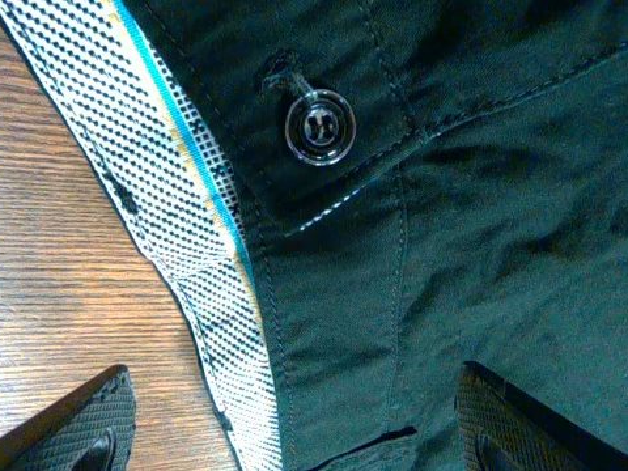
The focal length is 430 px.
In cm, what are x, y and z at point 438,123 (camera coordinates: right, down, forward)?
(3.5, -3.1, 11.9)

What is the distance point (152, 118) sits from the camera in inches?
3.48

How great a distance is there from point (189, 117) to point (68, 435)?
0.211ft

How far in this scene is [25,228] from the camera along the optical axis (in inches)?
3.61

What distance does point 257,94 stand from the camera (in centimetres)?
9.8

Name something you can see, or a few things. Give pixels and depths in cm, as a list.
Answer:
- button (319,126): 10.4 cm

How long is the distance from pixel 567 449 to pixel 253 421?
0.09 m

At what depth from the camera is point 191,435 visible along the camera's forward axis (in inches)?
5.21

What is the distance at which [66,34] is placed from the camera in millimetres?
78

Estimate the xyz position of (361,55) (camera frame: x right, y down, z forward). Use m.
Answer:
(0.012, -0.044, 0.104)

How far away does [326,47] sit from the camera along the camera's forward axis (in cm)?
10.0

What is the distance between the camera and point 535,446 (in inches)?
2.62

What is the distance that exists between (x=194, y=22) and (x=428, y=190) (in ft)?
0.25

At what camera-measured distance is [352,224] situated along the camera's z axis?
0.12 meters

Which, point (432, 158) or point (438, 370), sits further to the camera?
point (438, 370)

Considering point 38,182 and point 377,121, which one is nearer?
point 38,182

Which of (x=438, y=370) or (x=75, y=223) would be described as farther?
(x=438, y=370)

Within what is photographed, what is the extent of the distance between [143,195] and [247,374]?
6.0 centimetres
